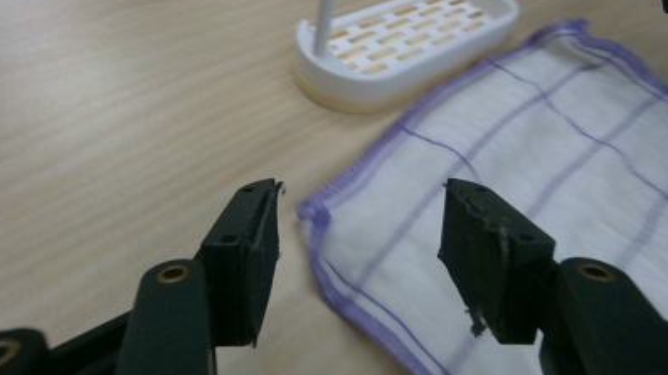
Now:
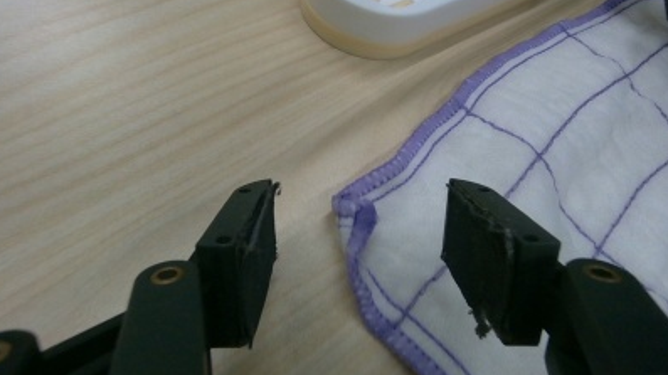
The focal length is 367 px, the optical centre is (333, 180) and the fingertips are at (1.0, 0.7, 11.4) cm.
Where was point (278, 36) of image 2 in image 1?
[274, 99]
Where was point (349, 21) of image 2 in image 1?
[330, 85]
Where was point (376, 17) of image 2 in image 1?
[350, 82]
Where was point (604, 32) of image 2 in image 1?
[527, 62]
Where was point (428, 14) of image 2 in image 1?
[397, 76]
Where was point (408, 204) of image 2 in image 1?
[358, 208]
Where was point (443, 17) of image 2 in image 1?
[409, 76]
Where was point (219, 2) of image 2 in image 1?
[226, 74]
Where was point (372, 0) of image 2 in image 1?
[348, 68]
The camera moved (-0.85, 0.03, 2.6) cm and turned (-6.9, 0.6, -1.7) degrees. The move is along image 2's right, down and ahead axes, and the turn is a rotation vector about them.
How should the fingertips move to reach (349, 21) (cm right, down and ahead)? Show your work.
Same point in image 1: (330, 85)
Lens distortion: small
With the camera's turn undone = (330, 85) rotated by (6.9, -0.6, 1.7) degrees = (330, 36)
Shift in x = 330 − 349 = -19 px
Pixels from centre = 330 − 333 = -3 px
Depth = (focal length × move right − pixels from centre × move ahead) / shift = (367 × (-0.85) − (-3) × 2.6) / (-19) = (-311.95 − (-7.8)) / (-19) = -304.15 / (-19) = 16.0 cm
Right of the camera = (x − centre x) × depth / focal length = (349 − 333) × 16.0 / 367 = 0.7 cm
Down from the camera = (y − centre y) × depth / focal length = (21 − 180) × 16.0 / 367 = -6.9 cm
From the fingertips = (right, down, depth) − fingertips = (0.7, -6.9, 16.0) − (1.0, 0.7, 11.4) = (-0.3, -7.6, 4.6) cm
Would closing now pinch that exact spot? no
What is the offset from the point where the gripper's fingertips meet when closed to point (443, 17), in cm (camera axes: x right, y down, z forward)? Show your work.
Same point in image 1: (409, 76)
Lens distortion: small
With the camera's turn undone = (409, 76) rotated by (6.9, -0.6, 1.7) degrees = (412, 29)
Shift in x = 412 − 443 = -31 px
Pixels from centre = 412 − 333 = 79 px
Depth = (focal length × move right − pixels from centre × move ahead) / shift = (367 × (-0.85) − 79 × 2.6) / (-31) = (-311.95 − 205.4) / (-31) = -517.35 / (-31) = 16.7 cm
Right of the camera = (x − centre x) × depth / focal length = (443 − 333) × 16.7 / 367 = 5.0 cm
Down from the camera = (y − centre y) × depth / focal length = (17 − 180) × 16.7 / 367 = -7.4 cm
From the fingertips = (right, down, depth) − fingertips = (5.0, -7.4, 16.7) − (1.0, 0.7, 11.4) = (4.0, -8.1, 5.3) cm
Would closing now pinch that exact spot? no
